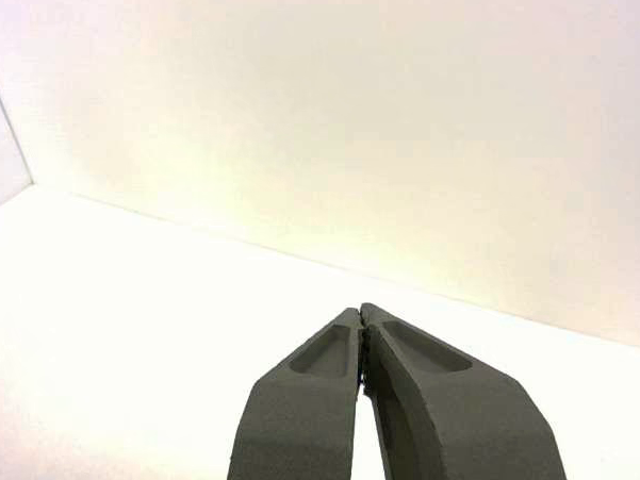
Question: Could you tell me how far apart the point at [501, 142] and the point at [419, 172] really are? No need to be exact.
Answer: Around 10 centimetres.

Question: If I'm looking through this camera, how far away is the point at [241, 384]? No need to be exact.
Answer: Around 56 centimetres.

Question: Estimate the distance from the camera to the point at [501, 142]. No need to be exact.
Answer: Around 51 centimetres.

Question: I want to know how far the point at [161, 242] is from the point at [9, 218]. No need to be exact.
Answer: Around 28 centimetres.

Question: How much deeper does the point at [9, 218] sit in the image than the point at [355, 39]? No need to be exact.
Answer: Around 30 centimetres.

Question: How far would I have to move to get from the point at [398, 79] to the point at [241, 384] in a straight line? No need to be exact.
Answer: Around 41 centimetres.

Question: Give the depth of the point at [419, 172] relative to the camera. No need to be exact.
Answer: Around 57 centimetres.

